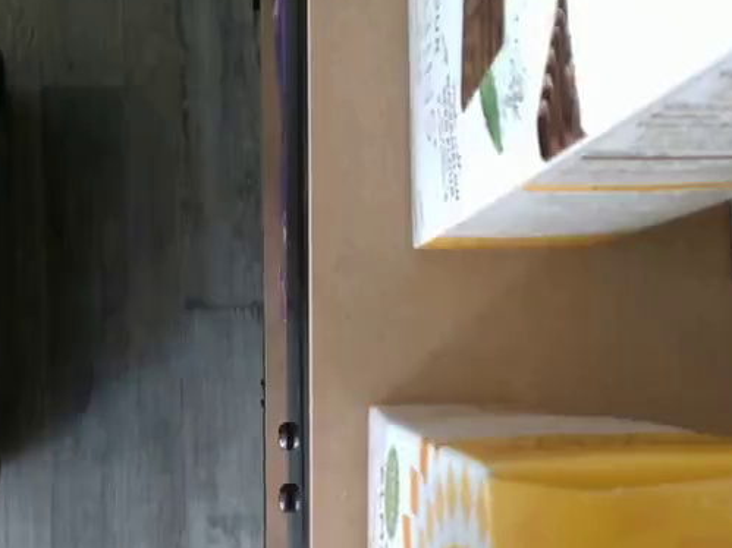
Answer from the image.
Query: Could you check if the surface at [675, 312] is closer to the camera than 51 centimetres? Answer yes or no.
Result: yes
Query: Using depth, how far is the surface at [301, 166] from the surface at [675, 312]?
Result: approx. 11.9 centimetres
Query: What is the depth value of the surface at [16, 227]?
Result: approx. 94.1 centimetres
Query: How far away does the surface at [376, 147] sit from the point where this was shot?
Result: approx. 25.3 centimetres
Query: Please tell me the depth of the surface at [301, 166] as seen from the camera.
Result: approx. 27.4 centimetres
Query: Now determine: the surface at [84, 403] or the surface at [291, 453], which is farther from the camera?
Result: the surface at [84, 403]
